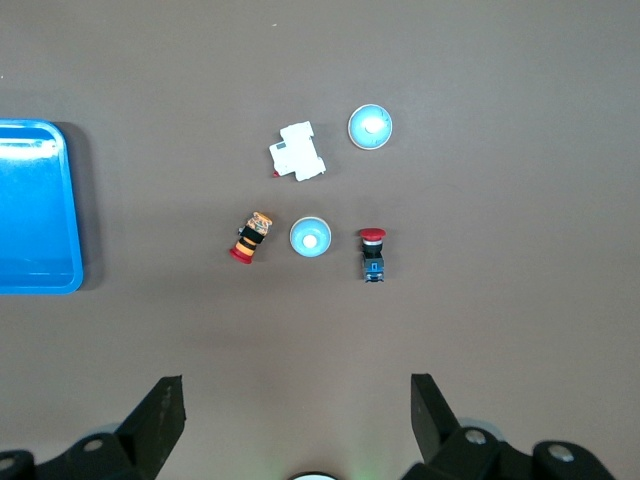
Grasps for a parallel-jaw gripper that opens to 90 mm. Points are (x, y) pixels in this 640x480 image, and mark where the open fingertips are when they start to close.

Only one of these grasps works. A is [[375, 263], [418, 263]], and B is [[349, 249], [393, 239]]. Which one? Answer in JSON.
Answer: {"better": "B", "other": "finger_hits_object"}

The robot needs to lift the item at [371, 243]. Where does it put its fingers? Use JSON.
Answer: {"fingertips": [[356, 254], [387, 251]]}

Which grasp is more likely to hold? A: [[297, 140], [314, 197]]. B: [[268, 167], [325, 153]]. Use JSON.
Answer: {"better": "B", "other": "finger_hits_object"}

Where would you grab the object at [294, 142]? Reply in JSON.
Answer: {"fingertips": [[293, 120], [295, 182]]}

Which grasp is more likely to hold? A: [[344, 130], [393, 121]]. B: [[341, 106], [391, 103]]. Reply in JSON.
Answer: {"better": "A", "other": "slips"}

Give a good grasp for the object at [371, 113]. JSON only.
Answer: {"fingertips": [[356, 102], [382, 151]]}

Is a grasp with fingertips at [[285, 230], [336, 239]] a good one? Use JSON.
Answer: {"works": true}

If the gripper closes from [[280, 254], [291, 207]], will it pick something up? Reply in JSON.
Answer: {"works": false, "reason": "slips"}

